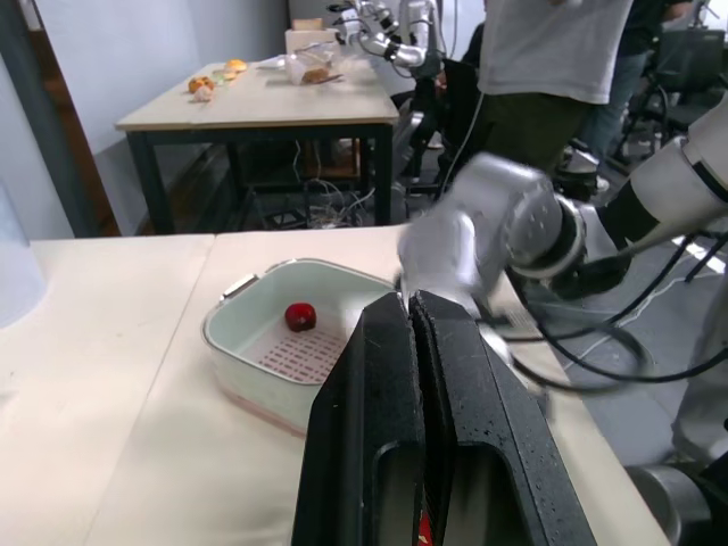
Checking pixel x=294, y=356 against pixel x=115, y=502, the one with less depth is pixel x=115, y=502.
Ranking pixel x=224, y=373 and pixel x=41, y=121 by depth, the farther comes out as pixel x=41, y=121.
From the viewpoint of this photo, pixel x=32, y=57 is 96.8 cm away.
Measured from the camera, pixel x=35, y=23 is 97.6 cm away.
